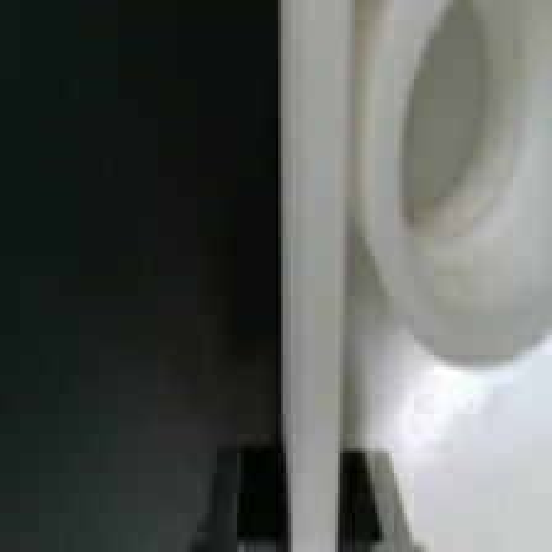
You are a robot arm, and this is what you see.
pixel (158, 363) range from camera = 93mm.
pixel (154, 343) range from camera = 92mm.
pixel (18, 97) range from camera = 78mm.
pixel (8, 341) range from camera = 87mm.
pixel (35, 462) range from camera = 93mm.
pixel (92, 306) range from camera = 88mm.
